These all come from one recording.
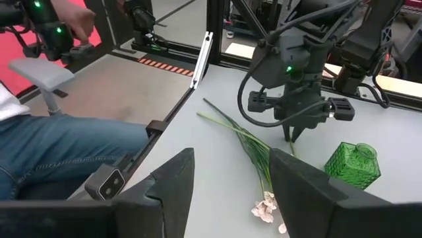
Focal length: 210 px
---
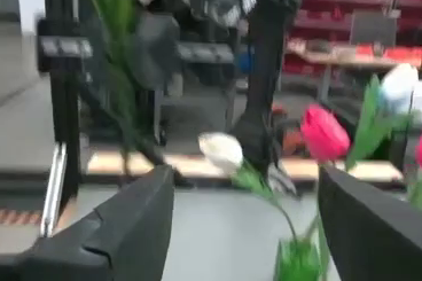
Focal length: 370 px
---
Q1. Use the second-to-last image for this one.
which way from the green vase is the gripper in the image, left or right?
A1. left

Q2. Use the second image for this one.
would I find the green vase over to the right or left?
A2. right

